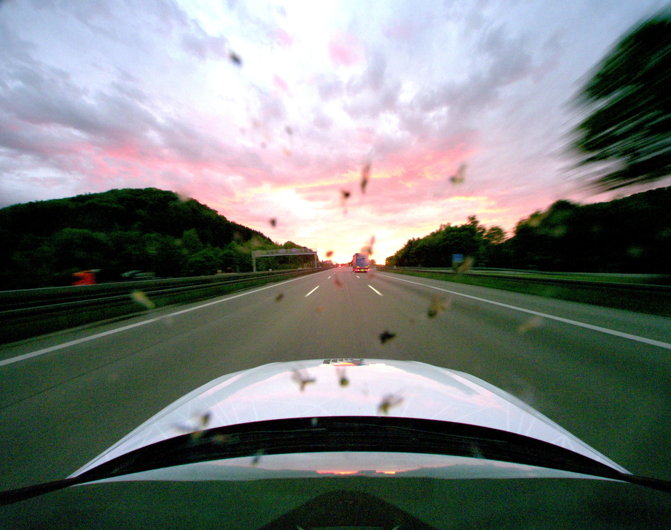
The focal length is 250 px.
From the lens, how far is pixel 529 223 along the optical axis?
48622 mm

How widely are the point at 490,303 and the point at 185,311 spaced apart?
11.0 meters

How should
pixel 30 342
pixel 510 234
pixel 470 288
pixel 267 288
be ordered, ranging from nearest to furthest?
pixel 30 342 < pixel 470 288 < pixel 267 288 < pixel 510 234

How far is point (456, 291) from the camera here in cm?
1371

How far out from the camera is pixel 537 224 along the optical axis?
43771mm

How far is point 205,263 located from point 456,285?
79.0m

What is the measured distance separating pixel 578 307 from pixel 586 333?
12.9ft

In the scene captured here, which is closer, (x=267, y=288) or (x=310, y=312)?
(x=310, y=312)

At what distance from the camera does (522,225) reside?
153 feet

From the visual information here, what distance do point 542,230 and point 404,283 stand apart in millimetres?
38338

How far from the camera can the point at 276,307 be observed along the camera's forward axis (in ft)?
30.8

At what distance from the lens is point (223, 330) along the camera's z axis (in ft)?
19.8

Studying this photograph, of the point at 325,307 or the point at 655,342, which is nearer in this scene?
the point at 655,342

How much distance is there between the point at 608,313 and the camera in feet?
23.5

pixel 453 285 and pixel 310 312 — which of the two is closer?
pixel 310 312

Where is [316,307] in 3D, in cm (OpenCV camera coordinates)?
(-85, 160, 927)

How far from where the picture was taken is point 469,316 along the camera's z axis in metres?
7.16

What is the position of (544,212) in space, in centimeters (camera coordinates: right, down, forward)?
(3756, -923, 4622)

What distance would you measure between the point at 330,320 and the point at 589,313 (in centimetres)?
746

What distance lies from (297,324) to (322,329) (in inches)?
34.0

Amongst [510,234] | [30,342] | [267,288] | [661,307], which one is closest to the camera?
[30,342]

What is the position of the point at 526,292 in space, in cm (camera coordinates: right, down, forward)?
(896, 139, 1205)

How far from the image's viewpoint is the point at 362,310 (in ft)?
27.5
